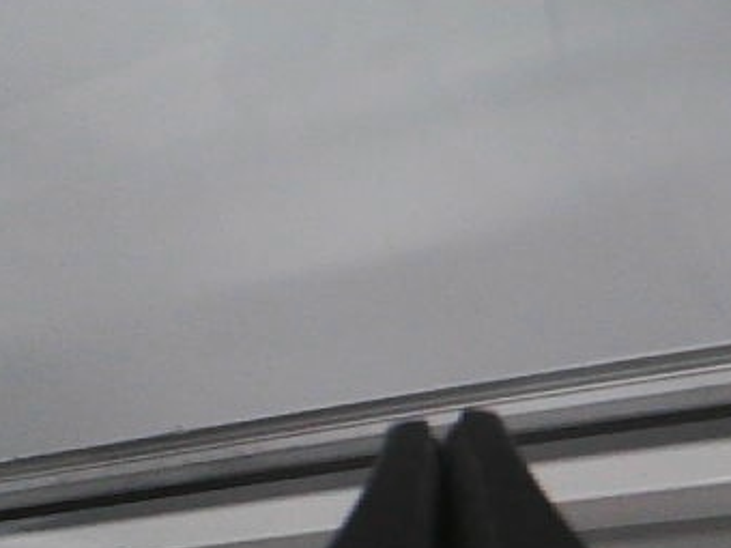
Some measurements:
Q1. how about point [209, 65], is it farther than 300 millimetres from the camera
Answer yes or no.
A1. No

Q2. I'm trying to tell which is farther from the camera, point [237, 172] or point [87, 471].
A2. Point [87, 471]

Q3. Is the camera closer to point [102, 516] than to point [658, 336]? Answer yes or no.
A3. No

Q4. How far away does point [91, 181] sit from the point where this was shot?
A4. 237 millimetres

